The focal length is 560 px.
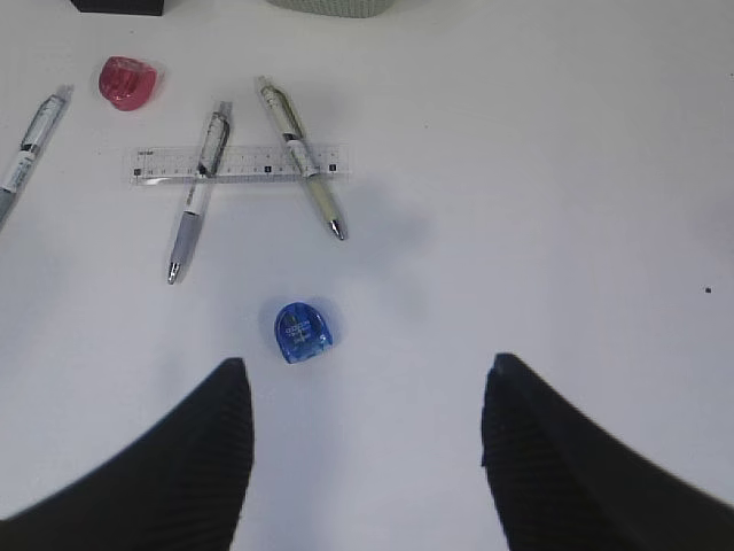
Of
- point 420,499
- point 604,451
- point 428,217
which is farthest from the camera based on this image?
point 428,217

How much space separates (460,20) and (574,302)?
243 mm

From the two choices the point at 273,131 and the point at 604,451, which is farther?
the point at 273,131

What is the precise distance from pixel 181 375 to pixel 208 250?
0.094m

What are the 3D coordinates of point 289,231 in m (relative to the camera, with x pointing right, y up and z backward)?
(-0.061, 0.017, -0.431)

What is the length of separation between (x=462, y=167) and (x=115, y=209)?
10.69 inches

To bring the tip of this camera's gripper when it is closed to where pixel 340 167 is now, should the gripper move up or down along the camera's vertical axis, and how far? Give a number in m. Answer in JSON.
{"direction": "up", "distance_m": 0.093}

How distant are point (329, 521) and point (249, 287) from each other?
174 mm

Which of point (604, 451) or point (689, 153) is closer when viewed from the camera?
point (604, 451)

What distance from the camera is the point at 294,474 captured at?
397 mm

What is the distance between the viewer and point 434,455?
1.301 feet

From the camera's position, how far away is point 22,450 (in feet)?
1.329

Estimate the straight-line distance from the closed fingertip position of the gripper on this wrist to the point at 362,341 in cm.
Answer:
29.5

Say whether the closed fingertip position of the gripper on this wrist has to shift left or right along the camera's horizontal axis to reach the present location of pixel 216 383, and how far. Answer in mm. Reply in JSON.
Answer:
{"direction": "left", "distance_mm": 27}

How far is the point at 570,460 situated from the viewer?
78 mm

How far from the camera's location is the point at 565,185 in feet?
1.418

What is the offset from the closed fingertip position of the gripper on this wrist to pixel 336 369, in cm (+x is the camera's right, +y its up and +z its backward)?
(-2.2, -5.8, -28.9)

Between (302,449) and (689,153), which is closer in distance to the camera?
(302,449)

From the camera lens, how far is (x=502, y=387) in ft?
0.337

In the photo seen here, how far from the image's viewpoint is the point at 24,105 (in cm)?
45.8

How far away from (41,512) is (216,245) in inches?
14.70

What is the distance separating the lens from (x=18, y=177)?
438mm

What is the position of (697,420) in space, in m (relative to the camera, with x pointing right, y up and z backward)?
(0.230, -0.117, -0.397)

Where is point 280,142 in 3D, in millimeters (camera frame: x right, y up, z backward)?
(-70, 88, -445)

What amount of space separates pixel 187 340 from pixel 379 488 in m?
0.174

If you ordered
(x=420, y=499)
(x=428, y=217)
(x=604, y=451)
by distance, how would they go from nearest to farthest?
(x=604, y=451), (x=420, y=499), (x=428, y=217)

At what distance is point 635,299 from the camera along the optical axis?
414mm
